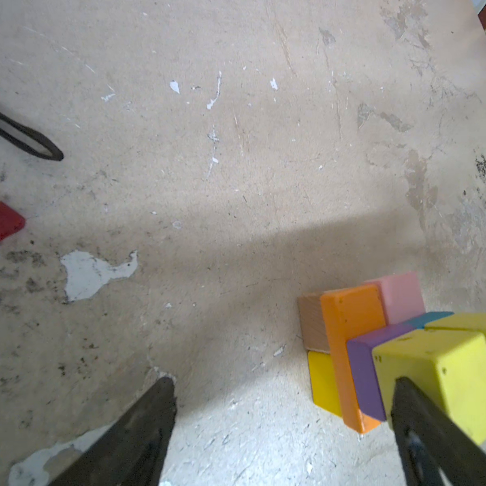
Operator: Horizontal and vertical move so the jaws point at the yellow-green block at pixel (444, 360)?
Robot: 2.0 in right / 0.6 in up
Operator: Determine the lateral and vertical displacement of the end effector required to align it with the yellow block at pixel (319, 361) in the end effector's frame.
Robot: 0.8 in right / 1.5 in down
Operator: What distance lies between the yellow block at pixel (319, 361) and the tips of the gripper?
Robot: 2.5 in
